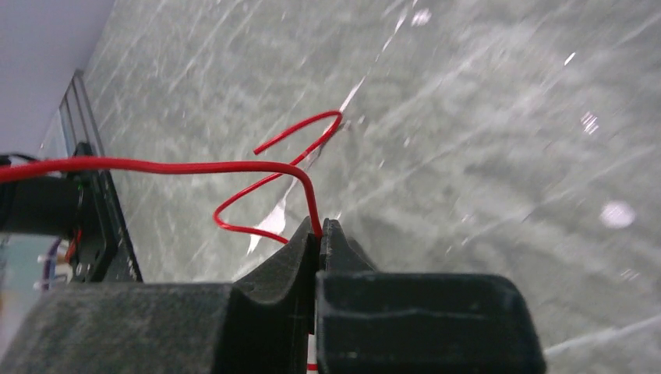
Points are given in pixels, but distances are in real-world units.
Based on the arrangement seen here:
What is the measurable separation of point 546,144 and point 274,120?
14.5 cm

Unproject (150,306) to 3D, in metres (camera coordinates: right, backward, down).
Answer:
(-0.018, -0.033, 0.012)

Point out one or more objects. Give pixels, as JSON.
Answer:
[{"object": "red cable", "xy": [195, 167]}]

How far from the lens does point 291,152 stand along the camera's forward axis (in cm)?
19.1

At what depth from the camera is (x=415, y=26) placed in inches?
6.20

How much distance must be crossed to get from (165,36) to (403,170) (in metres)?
0.321

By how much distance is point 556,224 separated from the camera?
0.354 ft

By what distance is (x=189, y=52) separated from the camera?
0.989 feet

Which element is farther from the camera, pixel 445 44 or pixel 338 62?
pixel 338 62

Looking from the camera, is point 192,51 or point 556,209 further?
point 192,51

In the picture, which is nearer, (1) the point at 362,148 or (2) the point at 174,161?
(1) the point at 362,148

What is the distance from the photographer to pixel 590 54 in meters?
0.112

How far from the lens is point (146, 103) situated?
33.9 cm

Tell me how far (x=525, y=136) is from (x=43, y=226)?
1.350ft

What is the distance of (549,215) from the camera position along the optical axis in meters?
0.110

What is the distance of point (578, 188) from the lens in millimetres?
106

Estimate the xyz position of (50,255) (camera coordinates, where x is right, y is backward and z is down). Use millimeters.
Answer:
(-339, -395, 83)

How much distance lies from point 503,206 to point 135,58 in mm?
424
